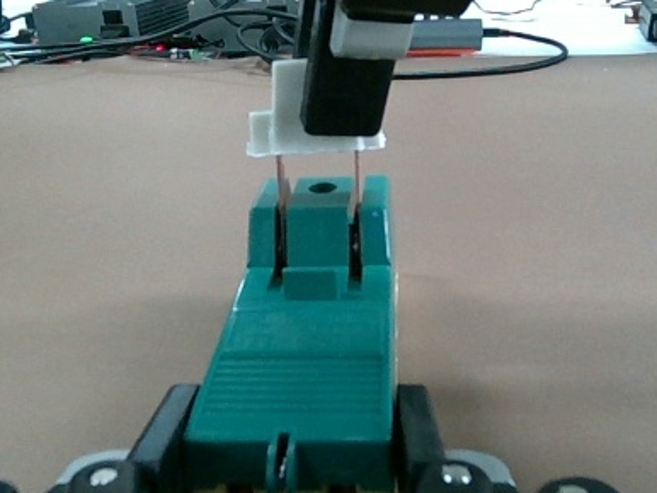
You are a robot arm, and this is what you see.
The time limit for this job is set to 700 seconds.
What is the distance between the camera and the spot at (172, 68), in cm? 61.1
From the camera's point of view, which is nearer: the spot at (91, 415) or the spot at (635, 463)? spot at (635, 463)
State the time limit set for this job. 700 seconds
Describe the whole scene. A teal plastic device with two slots stands on a brown surface, with dark gripper parts along the bottom edge. Above it, a white piece with two thin copper-coloured blades is held by a black part, with the blades lined up with the slots. Grey and black electronic equipment and cables sit in the background.
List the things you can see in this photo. A teal slotted plastic device, a white piece with two copper-coloured blades, black and grey gripper parts, a brown surface, cables and electronic equipment.
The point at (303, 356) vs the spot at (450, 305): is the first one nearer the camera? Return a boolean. true
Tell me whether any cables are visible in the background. Yes, there are cables.
